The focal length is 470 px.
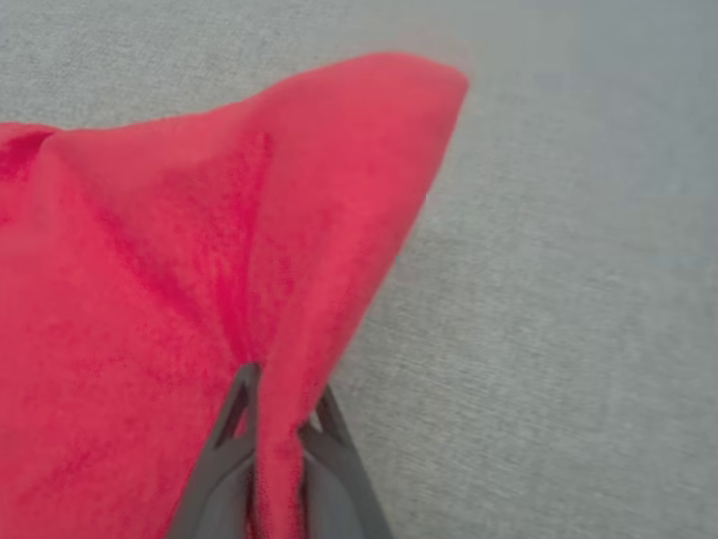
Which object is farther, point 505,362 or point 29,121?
point 29,121

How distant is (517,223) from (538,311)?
31 mm

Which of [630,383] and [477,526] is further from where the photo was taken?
[630,383]

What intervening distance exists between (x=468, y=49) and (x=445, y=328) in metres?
0.120

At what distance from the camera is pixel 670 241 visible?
0.163 m

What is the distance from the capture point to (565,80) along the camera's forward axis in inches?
7.83

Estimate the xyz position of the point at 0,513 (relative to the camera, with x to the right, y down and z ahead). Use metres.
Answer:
(-0.089, 0.061, 0.098)

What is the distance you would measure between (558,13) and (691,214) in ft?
0.342

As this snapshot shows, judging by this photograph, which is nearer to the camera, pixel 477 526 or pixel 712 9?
pixel 477 526

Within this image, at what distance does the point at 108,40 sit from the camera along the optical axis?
0.658 feet

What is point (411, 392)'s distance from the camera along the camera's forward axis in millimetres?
134

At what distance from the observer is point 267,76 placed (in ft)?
0.625

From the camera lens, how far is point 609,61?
206 mm

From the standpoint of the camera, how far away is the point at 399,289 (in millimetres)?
149

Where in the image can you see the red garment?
(42, 362)

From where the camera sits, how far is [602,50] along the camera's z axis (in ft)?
0.686

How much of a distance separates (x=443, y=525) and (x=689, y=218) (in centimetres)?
12.3

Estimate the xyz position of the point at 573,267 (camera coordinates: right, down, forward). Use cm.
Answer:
(6.4, 0.0, 15.7)
